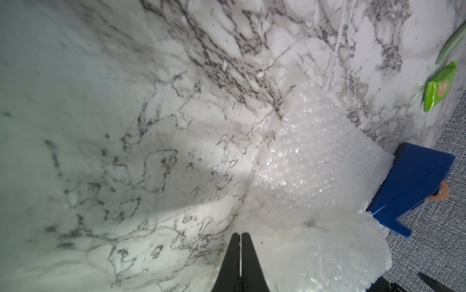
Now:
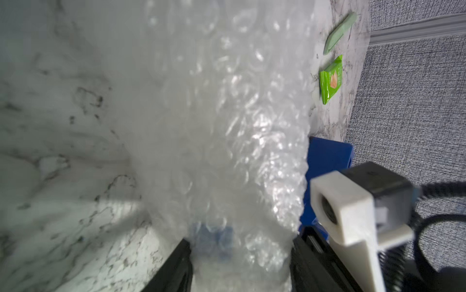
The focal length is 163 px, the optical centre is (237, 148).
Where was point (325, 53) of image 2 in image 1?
[437, 63]
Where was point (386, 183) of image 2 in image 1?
moved
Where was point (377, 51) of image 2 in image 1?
out of view
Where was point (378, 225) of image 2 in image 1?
out of view
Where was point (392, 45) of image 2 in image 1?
out of view
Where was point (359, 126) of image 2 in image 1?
[461, 126]
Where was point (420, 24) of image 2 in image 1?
out of view
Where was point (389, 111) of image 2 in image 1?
out of view
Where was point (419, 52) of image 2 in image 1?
out of view
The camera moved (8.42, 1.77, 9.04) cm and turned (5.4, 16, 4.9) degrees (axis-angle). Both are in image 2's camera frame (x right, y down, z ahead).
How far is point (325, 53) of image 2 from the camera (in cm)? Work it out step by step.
Same point in image 1: (437, 63)
Lens distortion: small, but non-square pixels can throw off triangulation
Estimated depth ≈ 25.5 cm
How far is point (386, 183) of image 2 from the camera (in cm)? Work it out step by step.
Same point in image 1: it moved, so can't triangulate
Estimated depth ≈ 7.7 cm
